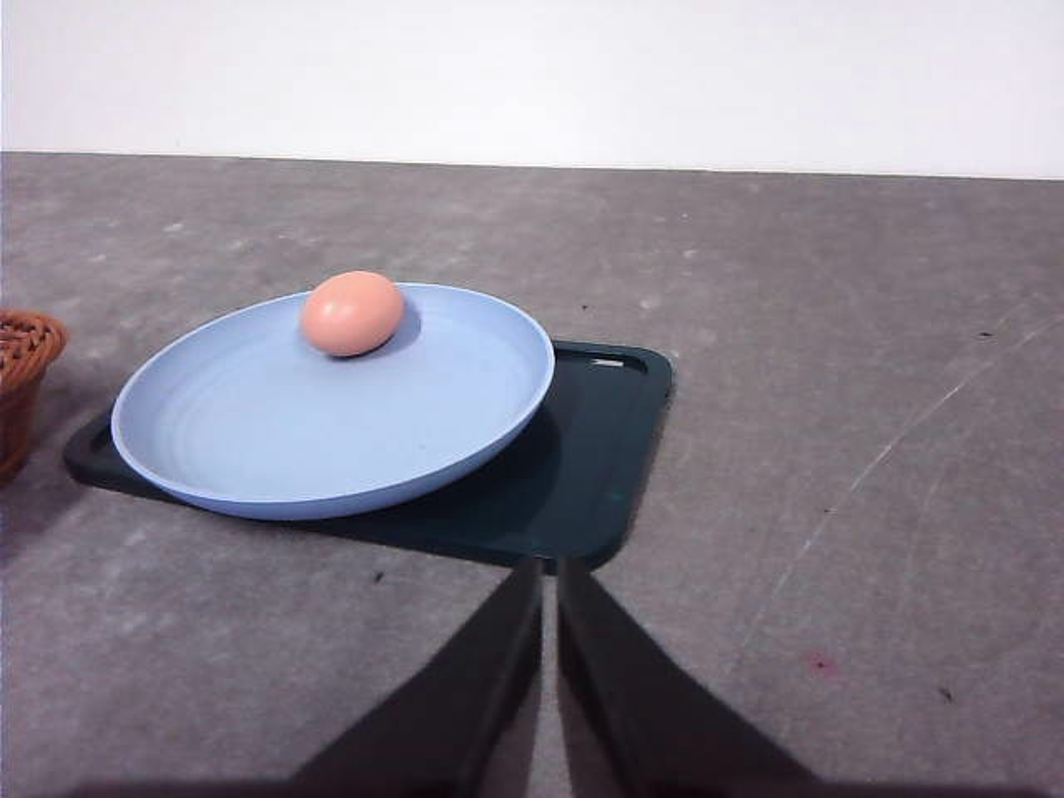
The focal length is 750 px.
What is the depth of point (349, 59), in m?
0.714
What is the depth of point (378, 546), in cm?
30.0
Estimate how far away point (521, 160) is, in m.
0.730
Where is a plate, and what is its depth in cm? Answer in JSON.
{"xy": [266, 434], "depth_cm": 35.2}
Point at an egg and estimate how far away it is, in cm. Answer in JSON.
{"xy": [354, 315], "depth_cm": 39.2}
